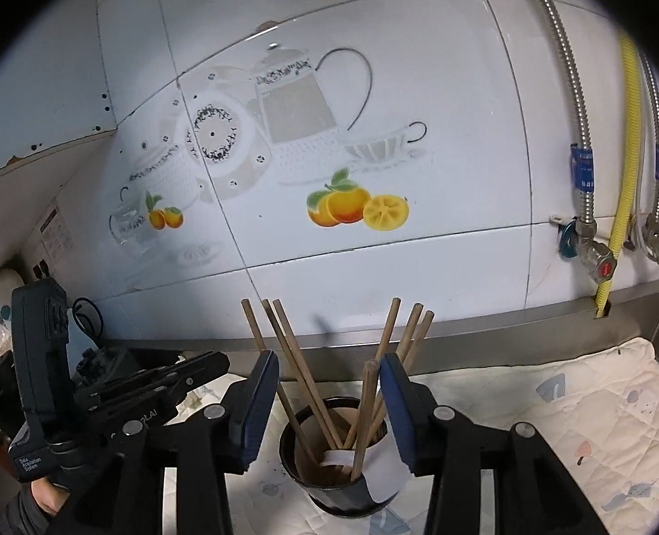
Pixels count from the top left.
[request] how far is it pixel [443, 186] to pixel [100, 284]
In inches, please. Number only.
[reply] 24.0
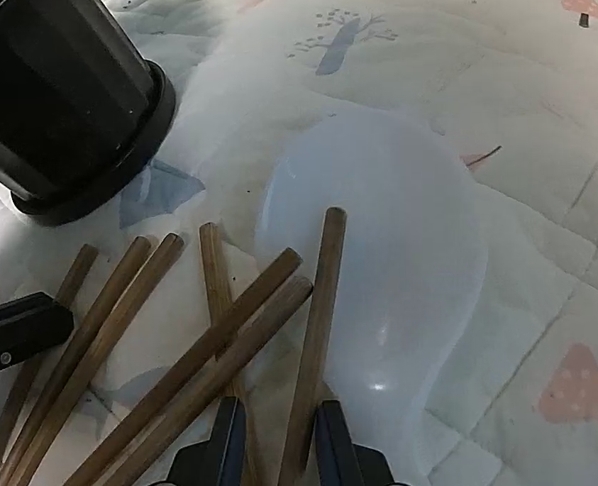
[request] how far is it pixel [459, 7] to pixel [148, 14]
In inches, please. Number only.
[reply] 8.1
